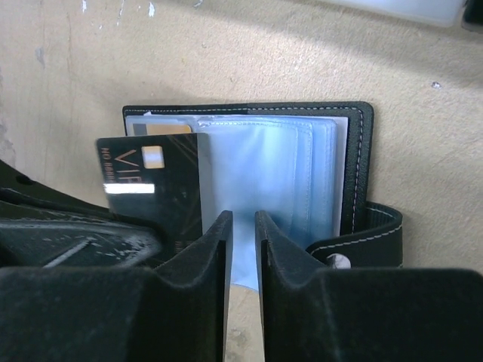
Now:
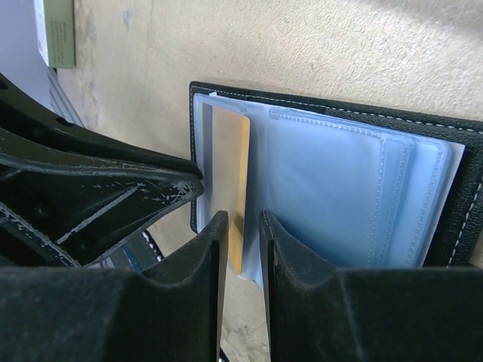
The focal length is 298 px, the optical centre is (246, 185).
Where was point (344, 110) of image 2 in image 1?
[262, 109]
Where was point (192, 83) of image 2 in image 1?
[124, 107]
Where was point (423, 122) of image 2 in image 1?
[318, 108]
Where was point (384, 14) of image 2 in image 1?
[276, 36]
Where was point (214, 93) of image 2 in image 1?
[148, 112]
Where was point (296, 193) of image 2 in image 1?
[236, 182]
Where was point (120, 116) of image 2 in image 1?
[45, 154]
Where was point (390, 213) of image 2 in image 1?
[309, 177]
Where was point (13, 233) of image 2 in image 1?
out of view
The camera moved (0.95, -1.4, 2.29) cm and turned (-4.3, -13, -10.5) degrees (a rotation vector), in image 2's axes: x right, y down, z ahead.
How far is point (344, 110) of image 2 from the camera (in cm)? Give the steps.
In image 1: (262, 109)
Lens distortion: small
Corrected for the turn = (262, 109) rotated by (4.3, 13, 10.5) degrees = (350, 92)
Shift in y = 92 - 110 = -18 px
Pixels from centre = 92 - 185 = -93 px
Depth = (focal length * move down - pixels from centre * move ahead) / shift = (298 * (-1.4) - (-93) * 2.29) / (-18) = (-417.2 - (-212.97)) / (-18) = -204.23 / (-18) = 11.3 cm
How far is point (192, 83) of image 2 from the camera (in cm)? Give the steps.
In image 1: (124, 107)
Lens distortion: small
Corrected for the turn = (124, 107) rotated by (4.3, 13, 10.5) degrees = (212, 74)
Shift in x = 212 - 192 = 20 px
Pixels from centre = 212 - 246 = -34 px
Depth = (focal length * move right - pixels from centre * move ahead) / shift = (298 * 0.95 - (-34) * 2.29) / 20 = (283.1 - (-77.86)) / 20 = 360.96 / 20 = 18.0 cm
